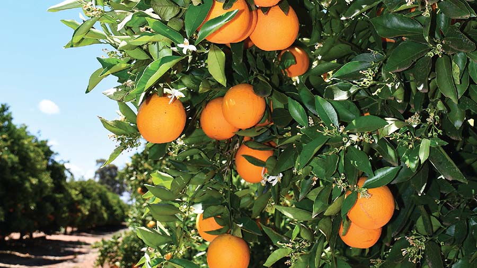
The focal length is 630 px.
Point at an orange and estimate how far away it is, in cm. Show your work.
Position in the image: (372, 207)
Edges: (354, 224), (390, 190)
Size in the image = sqrt((390 - 354)^2 + (224 - 190)^2) = 50 px
Physical size: about 8.0 cm
Distance from the camera = focal length * physical size / size in the image = 630 * 8.0 / 50 = 100.8 cm
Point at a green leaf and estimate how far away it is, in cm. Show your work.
Position in the image: (396, 25)
Edges: (371, 22), (423, 29)
Size in the image = sqrt((423 - 371)^2 + (29 - 22)^2) = 52 px
Physical size: about 8.1 cm
Distance from the camera = focal length * physical size / size in the image = 630 * 8.1 / 52 = 98.1 cm
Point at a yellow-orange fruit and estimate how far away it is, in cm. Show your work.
Position in the image: (160, 119)
Edges: (137, 123), (185, 115)
Size in the image = sqrt((185 - 137)^2 + (123 - 115)^2) = 49 px
Physical size: about 8.3 cm
Distance from the camera = focal length * physical size / size in the image = 630 * 8.3 / 49 = 106.7 cm
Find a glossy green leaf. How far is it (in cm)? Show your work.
Position in the image: (217, 65)
Edges: (212, 44), (223, 86)
Size in the image = sqrt((223 - 212)^2 + (86 - 44)^2) = 43 px
Physical size: about 6.8 cm
Distance from the camera = focal length * physical size / size in the image = 630 * 6.8 / 43 = 99.6 cm
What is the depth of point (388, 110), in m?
1.070
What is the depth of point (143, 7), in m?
0.973
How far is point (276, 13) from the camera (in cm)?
105.5
